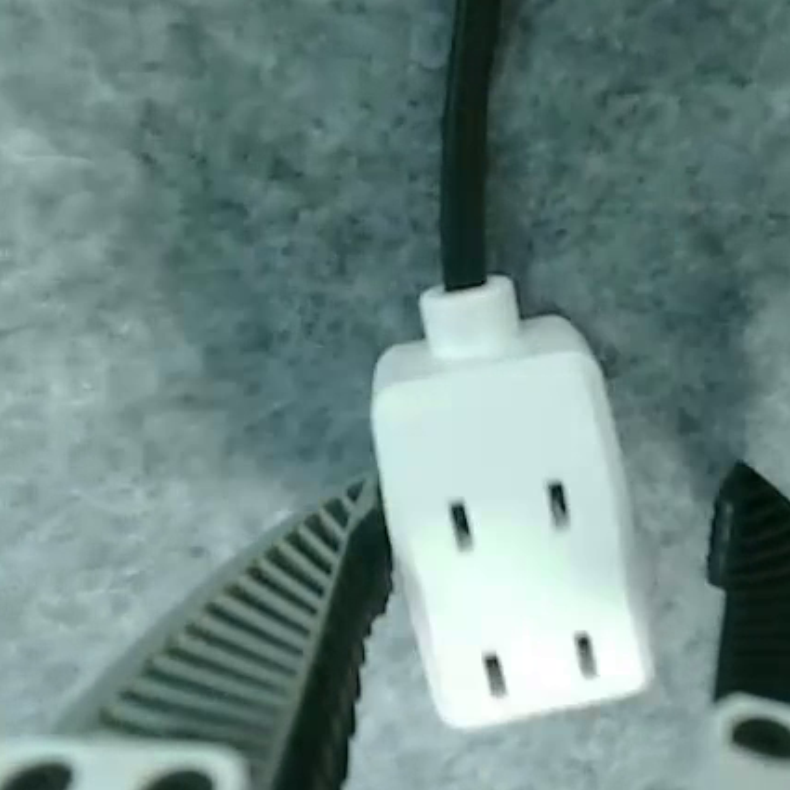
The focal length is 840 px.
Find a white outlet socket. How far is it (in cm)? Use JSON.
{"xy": [508, 534], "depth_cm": 10.1}
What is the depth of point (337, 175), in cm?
10.3
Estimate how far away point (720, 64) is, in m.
0.10
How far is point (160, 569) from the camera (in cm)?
12.2
